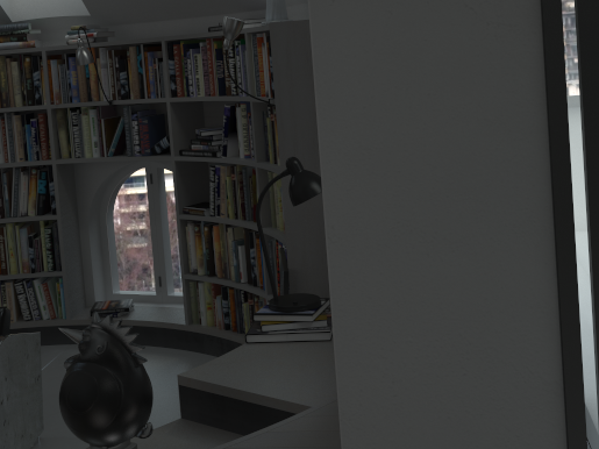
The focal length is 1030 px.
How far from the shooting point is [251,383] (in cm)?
394

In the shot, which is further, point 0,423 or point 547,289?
point 0,423

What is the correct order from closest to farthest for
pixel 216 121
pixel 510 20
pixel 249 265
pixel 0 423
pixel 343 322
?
pixel 510 20
pixel 343 322
pixel 0 423
pixel 249 265
pixel 216 121

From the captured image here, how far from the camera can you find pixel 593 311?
8.02ft

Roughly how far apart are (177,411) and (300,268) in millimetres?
1246

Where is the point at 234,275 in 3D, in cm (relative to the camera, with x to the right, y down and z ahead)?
(-40, 31, 642)

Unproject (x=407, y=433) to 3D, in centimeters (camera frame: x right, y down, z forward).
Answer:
(25, 49, 251)

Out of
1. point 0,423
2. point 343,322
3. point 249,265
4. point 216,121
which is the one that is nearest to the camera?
point 343,322

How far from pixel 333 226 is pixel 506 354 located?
0.50 metres

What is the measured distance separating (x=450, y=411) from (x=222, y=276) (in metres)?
4.13

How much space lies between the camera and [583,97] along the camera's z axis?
2.34 meters

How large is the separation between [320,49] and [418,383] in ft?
2.68

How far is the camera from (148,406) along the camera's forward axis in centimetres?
356

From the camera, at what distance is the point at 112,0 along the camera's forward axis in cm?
674

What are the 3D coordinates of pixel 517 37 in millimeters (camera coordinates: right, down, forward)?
(490, -420, 2311)

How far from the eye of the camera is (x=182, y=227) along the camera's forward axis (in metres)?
6.70

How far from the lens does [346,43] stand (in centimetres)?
236

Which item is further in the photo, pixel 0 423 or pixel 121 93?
pixel 121 93

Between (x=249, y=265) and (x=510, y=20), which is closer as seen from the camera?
(x=510, y=20)

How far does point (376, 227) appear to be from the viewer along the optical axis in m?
2.43

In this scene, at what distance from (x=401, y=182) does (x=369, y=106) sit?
0.63 ft

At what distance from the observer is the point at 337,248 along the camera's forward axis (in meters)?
2.45

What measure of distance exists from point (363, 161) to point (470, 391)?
59 centimetres
